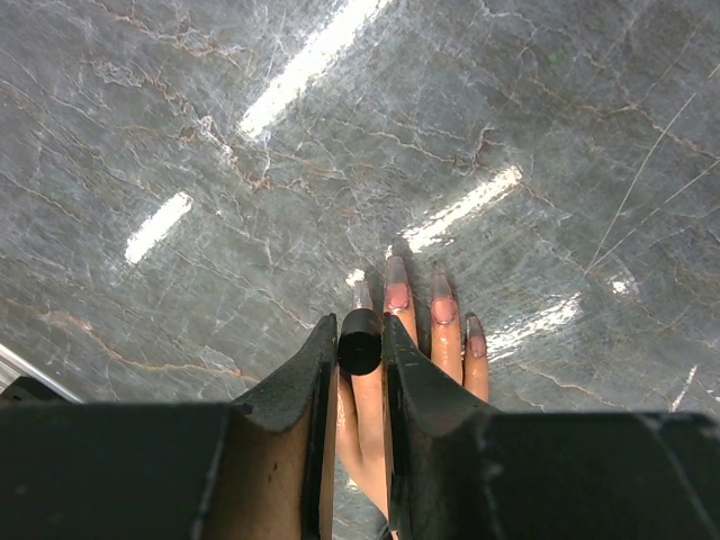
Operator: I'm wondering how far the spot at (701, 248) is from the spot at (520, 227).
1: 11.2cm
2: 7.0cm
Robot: 2
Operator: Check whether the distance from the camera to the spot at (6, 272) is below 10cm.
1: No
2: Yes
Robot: 1
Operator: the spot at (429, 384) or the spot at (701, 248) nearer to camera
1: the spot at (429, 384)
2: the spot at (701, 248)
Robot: 1
